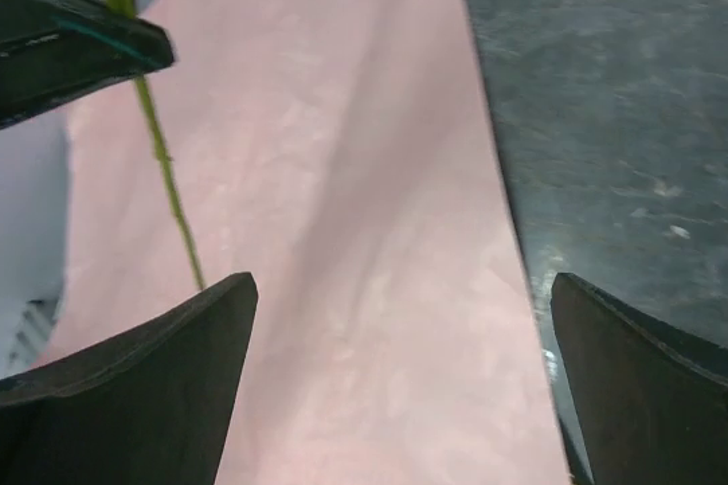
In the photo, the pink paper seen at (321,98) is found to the left of the gripper.
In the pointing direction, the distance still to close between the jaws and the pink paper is 27.8 cm.
